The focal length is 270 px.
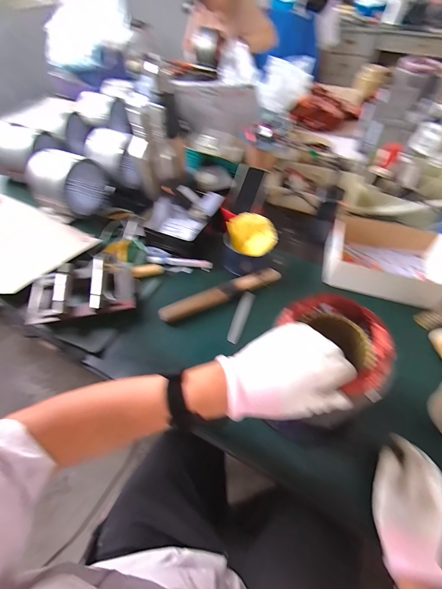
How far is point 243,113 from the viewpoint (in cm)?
82.5

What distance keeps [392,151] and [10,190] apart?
1.151 meters

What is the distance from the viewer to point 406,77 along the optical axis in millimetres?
1188

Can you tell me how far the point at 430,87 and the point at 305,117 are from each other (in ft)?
1.691

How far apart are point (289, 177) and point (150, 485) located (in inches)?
33.03

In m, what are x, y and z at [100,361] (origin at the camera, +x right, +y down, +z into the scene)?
(-0.232, 0.130, 0.526)

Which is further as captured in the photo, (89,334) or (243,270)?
(243,270)

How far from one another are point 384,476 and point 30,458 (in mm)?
421

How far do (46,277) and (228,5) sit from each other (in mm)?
1837

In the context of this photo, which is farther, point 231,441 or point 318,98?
point 318,98

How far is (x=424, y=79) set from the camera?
3.775ft

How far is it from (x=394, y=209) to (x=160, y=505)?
34.92 inches

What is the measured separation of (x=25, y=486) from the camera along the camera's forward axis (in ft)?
0.820

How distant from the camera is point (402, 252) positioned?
0.695 meters

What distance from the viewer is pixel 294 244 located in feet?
2.457

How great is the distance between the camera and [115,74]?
1214 mm

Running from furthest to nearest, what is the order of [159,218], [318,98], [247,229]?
[318,98]
[159,218]
[247,229]

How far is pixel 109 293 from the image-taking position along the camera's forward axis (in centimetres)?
57.6

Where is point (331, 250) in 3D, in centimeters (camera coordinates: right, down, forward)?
(25.4, -10.0, 62.5)

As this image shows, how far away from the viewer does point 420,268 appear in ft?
2.129

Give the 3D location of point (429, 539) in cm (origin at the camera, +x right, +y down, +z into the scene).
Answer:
(25.0, 29.4, 32.7)

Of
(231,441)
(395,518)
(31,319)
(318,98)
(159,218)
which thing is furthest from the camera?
(318,98)

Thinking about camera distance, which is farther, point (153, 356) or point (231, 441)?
point (153, 356)
